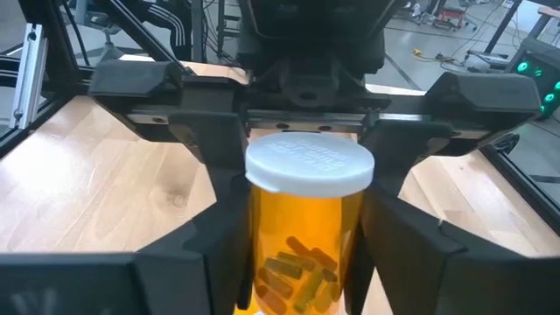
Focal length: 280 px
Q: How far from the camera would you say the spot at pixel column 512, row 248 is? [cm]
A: 34.7 centimeters.
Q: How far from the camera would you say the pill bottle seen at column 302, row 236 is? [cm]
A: 8.9 centimeters.
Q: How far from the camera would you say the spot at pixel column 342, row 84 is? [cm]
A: 13.0 centimeters.
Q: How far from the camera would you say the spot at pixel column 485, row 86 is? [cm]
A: 11.6 centimeters.
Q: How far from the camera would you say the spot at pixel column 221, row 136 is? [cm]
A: 11.6 centimeters.
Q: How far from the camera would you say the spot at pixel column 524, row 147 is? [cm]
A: 243.6 centimeters.
